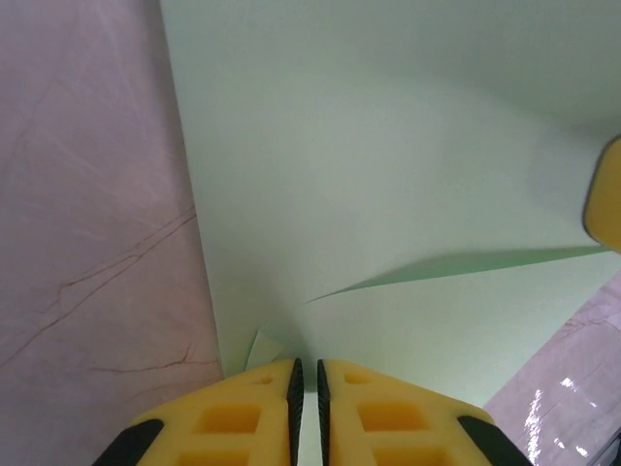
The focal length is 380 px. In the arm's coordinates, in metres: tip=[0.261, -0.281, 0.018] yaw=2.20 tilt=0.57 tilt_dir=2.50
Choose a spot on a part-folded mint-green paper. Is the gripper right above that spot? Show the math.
Part-folded mint-green paper: at (393, 154)
Spot straight below the gripper: (305, 375)
Gap right in the picture: about 0.023 m
Gap up in the picture: about 0.052 m
Picture right, in the arm's axes = (cos(yaw), sin(yaw)) = (cos(2.20), sin(2.20)) = (-0.589, 0.808)
Picture up, in the arm's axes = (-sin(yaw), cos(yaw)) = (-0.808, -0.589)
Move = gap right * picture right + gap up * picture up = 0.023 * (-0.589, 0.808) + 0.052 * (-0.808, -0.589) = (-0.056, -0.012) m
Target = tip + move = (0.261, -0.281) + (-0.056, -0.012) = (0.205, -0.293) m
Length of the move = sqrt((-0.056)^2 + (-0.012)^2) = 0.057 m
Lined up (within 0.02 m)? 0.057 >= 0.02, so no
